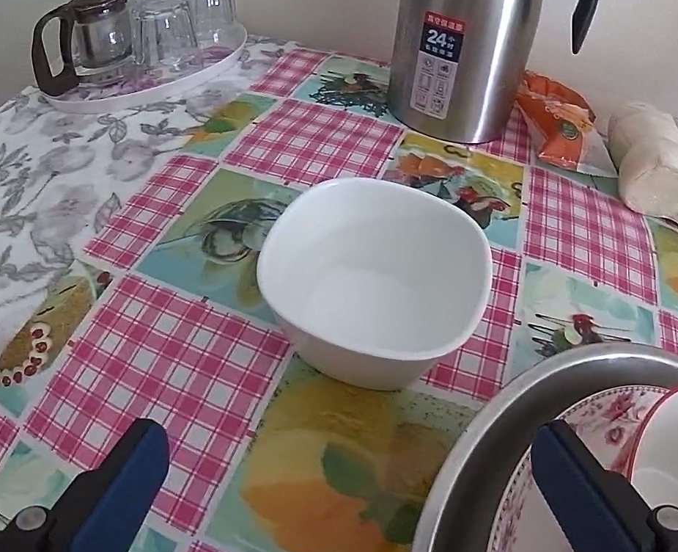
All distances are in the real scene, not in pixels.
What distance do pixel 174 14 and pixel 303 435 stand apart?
0.423m

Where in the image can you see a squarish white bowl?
[374,281]

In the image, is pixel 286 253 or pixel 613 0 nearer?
pixel 286 253

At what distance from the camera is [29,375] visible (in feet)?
0.730

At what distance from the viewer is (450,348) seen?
185 millimetres

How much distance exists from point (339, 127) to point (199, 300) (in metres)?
0.219

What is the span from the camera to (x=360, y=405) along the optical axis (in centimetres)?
23.2

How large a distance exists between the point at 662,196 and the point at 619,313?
0.147 metres

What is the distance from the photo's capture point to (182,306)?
26.4 cm

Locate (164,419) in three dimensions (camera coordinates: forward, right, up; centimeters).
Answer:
(21.8, -9.3, -7.5)

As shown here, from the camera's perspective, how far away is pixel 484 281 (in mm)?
210

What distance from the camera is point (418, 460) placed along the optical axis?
0.214 m

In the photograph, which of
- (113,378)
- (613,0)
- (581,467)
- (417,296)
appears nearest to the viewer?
(581,467)

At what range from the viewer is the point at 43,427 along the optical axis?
0.670 feet

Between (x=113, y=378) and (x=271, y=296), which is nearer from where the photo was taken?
(x=271, y=296)

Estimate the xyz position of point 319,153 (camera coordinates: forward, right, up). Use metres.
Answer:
(0.364, -0.016, 0.101)

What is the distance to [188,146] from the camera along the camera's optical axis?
369 millimetres

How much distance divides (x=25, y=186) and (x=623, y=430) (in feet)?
1.592
